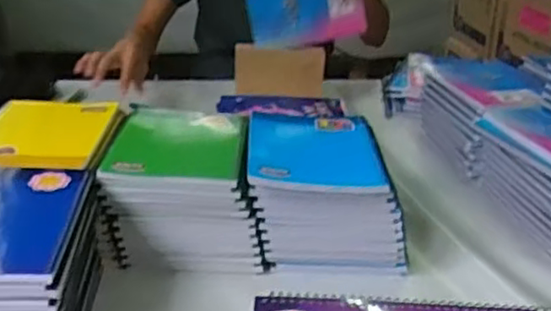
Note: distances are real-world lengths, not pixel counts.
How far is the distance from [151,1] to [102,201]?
74.9 centimetres

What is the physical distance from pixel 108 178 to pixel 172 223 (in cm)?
8.3

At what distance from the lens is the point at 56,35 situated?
2129 mm

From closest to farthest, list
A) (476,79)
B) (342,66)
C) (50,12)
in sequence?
(476,79), (50,12), (342,66)

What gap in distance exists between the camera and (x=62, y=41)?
2.15 meters

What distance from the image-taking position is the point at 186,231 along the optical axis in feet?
2.33

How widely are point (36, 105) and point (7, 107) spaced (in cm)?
3.8

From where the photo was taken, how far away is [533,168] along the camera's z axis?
0.79 meters

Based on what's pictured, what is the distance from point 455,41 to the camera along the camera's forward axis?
6.921ft

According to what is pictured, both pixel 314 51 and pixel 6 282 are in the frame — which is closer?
pixel 6 282

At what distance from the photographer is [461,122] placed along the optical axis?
981mm

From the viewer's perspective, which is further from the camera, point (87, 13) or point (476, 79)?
point (87, 13)

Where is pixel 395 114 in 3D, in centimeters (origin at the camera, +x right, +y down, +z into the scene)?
(21.8, -7.5, 120.4)

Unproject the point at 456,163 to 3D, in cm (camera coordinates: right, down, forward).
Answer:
(27.4, 1.2, 100.5)

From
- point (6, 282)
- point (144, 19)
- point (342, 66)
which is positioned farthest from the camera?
point (342, 66)

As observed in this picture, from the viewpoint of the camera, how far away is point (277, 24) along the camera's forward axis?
1.17 m

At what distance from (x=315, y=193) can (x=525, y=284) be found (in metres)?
0.24

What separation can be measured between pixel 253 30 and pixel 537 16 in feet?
2.66

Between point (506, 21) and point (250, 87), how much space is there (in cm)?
86.2

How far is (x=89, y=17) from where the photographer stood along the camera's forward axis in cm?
218.5

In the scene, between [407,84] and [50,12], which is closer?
[407,84]

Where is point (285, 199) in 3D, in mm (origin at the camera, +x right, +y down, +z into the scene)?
(11, 48, 704)

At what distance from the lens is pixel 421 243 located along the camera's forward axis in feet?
2.56
